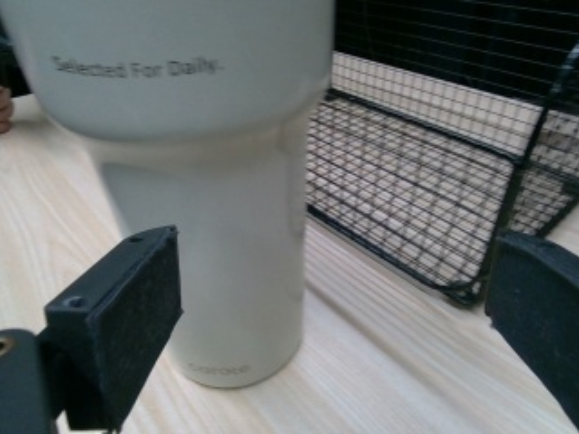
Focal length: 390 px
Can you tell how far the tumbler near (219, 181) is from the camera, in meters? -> 0.124 m.
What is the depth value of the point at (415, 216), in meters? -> 0.302 m.
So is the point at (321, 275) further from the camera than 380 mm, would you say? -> No.
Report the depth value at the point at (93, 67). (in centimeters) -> 9.5 cm.
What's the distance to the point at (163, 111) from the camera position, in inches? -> 4.0 in.
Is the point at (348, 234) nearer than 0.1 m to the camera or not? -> No.
